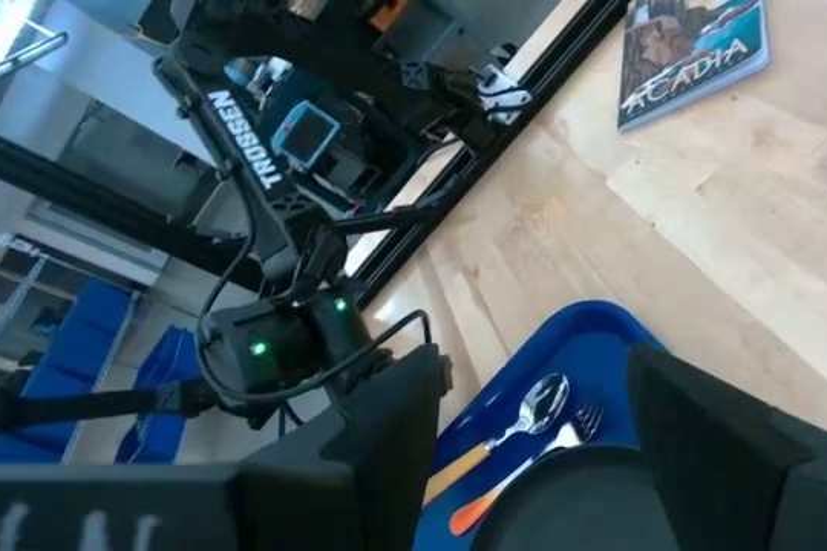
[request] After the wrist spins the camera half a turn around its viewing axis, where would the fork near 584,427 be relative to the handle near 441,481: right or left?
[reply] Left
[request] Should a person facing the camera turn right to look at the spoon near 544,400?
[reply] No
[request] To put the fork near 584,427 dead centre, is aiming the camera a bit more to the left the correct fix?
[reply] No
[request] In the camera image, does the handle near 441,481 fail to be on the gripper's right?
[reply] Yes
